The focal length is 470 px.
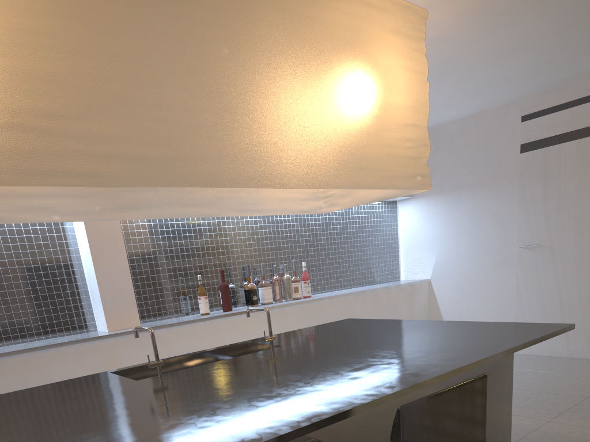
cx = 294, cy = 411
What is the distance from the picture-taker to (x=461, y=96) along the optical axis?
2.12 meters

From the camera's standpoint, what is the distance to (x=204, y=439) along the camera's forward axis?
676 millimetres

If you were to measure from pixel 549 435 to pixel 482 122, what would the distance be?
1.80 metres

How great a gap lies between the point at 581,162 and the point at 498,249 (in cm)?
51

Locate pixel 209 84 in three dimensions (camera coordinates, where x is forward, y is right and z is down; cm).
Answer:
(86, -16, -60)

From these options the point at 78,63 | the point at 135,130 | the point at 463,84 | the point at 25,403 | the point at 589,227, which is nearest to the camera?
the point at 78,63

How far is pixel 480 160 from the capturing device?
8.06ft

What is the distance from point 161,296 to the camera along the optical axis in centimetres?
205

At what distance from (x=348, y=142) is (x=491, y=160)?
171cm

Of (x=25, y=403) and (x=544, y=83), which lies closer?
(x=25, y=403)

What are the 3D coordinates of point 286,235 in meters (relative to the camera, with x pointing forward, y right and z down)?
(2.41, -0.05, -0.90)

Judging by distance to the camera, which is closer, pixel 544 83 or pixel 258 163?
pixel 258 163

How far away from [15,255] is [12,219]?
724mm

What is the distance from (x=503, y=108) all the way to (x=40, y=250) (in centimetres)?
222

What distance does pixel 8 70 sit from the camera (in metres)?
0.68

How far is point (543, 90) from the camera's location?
7.09 feet

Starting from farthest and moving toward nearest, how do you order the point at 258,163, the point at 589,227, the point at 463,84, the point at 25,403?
the point at 589,227 → the point at 463,84 → the point at 25,403 → the point at 258,163

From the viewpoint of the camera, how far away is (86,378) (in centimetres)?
121

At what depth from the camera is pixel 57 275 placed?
1785mm

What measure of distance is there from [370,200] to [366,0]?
493mm

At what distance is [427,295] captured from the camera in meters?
2.90

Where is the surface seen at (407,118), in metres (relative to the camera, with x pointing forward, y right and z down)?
(1.21, 0.29, -0.74)

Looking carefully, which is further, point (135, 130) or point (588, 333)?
point (588, 333)
